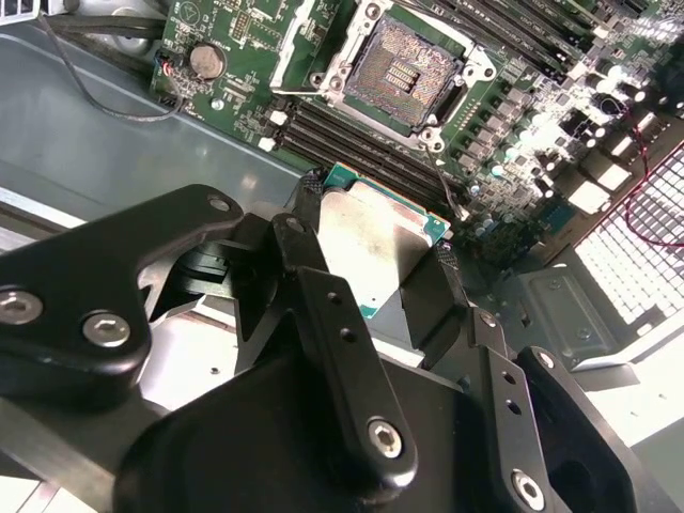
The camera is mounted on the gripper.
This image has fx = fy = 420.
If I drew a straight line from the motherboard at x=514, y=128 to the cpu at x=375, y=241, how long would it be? The real-world distance between the motherboard at x=514, y=128 and the cpu at x=375, y=241 is approximately 0.190 metres.
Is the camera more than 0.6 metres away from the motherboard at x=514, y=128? No.
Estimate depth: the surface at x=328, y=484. From the viewpoint of this photo, the surface at x=328, y=484 is 0.062 metres away.
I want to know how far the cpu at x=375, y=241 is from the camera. The z-distance from the camera to the cpu at x=375, y=241 is 0.151 metres.
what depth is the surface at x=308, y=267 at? The range from the camera to the surface at x=308, y=267 is 0.099 metres.
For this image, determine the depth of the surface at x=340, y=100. The photo places the surface at x=340, y=100 at a depth of 0.278 metres.
